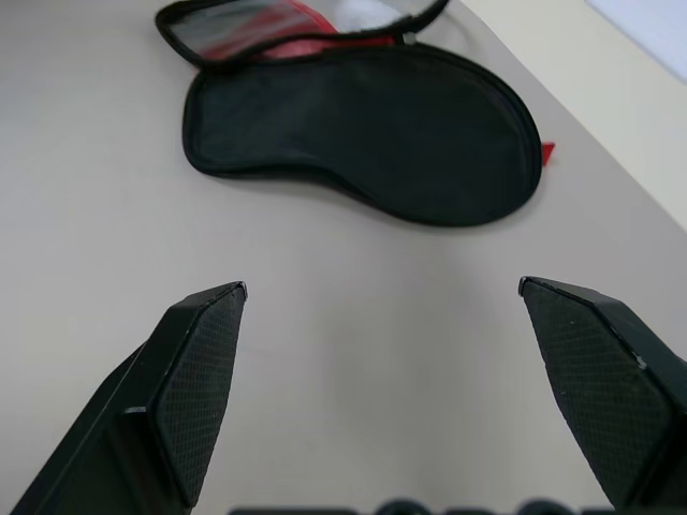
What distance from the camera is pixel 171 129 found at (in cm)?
25.9

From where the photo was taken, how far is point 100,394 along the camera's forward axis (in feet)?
0.20

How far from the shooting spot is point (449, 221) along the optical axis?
24.5 centimetres

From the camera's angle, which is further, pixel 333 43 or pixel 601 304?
pixel 333 43

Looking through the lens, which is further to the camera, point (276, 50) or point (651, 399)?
point (276, 50)

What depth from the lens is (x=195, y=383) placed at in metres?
0.07

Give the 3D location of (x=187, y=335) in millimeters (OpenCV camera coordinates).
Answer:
(-25, 13, 70)

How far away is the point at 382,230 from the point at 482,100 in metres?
0.15

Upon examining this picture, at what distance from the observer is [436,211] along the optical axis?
0.804 feet

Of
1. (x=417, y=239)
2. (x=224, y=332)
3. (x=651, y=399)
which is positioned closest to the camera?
(x=651, y=399)

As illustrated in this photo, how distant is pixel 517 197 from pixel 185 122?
0.699ft

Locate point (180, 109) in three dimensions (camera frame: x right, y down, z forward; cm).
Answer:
(-10.1, -9.5, 27.1)

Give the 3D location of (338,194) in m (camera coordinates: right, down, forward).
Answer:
(0.001, -0.037, 0.253)

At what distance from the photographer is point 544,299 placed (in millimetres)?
94

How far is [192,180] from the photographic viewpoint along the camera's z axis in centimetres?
23.9

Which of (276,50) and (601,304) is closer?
(601,304)

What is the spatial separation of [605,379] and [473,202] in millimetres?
198

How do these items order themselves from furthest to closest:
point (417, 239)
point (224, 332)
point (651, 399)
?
point (417, 239)
point (224, 332)
point (651, 399)

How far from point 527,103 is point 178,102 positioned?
26.8cm

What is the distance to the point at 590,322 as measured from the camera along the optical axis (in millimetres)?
75

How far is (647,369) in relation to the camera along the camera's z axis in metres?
0.06
